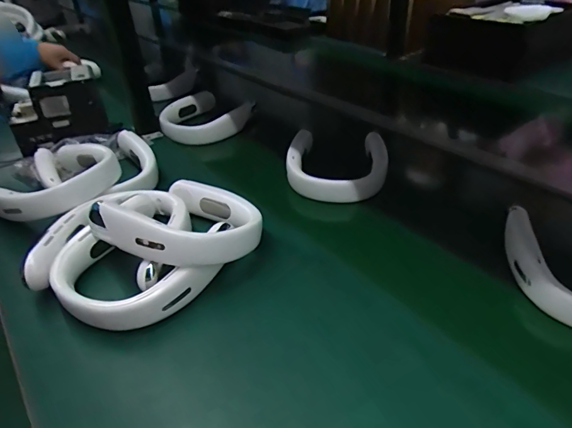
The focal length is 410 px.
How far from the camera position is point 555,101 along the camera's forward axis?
1.36 meters

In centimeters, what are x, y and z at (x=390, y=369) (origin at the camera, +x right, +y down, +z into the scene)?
(12.2, 18.1, 47.1)

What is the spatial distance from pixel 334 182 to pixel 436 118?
1029 mm

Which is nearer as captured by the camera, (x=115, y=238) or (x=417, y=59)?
(x=115, y=238)

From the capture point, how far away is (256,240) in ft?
1.77

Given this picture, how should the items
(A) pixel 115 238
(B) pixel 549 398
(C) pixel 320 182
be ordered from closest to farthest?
(B) pixel 549 398, (A) pixel 115 238, (C) pixel 320 182

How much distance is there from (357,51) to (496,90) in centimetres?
51.3

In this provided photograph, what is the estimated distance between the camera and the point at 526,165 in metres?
1.56

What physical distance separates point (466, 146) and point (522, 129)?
0.23 m

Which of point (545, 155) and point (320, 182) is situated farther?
point (545, 155)

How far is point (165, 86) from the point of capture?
108.0 cm

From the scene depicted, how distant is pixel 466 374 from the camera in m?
0.47

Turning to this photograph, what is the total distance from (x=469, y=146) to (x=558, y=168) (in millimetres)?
320

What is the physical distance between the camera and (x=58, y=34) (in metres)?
1.54

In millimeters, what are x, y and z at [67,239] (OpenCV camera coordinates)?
(-299, 35, 556)

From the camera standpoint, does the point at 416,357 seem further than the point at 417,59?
No

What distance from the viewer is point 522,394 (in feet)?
1.48

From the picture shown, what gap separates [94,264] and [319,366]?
1.096 feet

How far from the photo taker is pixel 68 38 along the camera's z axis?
1.62m

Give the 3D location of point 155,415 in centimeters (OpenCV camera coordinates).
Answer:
(-12.5, 19.4, 39.1)

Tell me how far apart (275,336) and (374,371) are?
0.399 feet

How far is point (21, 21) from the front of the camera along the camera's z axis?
136.9 cm

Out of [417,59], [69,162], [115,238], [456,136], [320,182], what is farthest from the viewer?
[456,136]
